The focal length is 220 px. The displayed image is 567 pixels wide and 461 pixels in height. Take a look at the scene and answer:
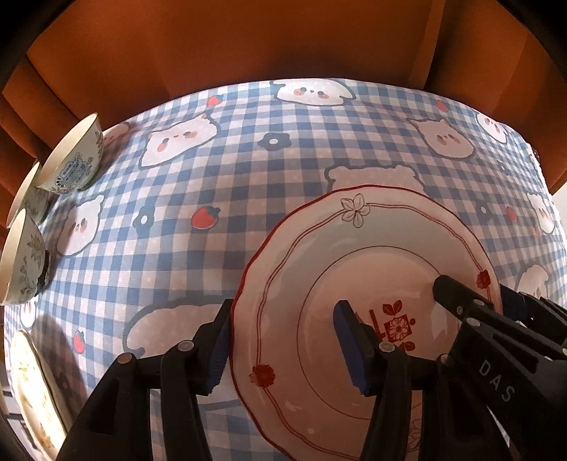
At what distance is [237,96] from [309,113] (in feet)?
0.343

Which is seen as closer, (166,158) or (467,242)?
(467,242)

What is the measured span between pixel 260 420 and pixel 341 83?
0.348m

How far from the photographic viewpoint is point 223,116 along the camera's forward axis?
0.715 ft

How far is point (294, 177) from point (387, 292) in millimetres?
114

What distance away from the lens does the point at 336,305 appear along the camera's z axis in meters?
0.116

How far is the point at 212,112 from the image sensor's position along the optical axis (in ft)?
0.736

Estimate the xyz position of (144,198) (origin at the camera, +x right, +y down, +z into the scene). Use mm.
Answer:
(-136, -48, 175)

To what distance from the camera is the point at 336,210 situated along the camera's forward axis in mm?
126

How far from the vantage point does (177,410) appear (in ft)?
0.144

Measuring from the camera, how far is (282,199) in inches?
6.52

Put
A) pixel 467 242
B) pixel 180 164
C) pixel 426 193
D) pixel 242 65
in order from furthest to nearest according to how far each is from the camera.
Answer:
pixel 242 65, pixel 180 164, pixel 426 193, pixel 467 242

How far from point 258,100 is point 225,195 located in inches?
6.18

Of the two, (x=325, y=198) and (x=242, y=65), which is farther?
(x=242, y=65)

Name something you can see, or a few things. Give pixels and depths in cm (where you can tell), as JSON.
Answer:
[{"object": "blue-patterned white bowls", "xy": [71, 160]}, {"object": "counter", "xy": [248, 170], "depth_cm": 17.9}]

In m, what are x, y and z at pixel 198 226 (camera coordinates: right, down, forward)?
(-0.068, -0.017, 0.160)

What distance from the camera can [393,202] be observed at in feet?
0.417

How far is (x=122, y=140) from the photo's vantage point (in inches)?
8.94
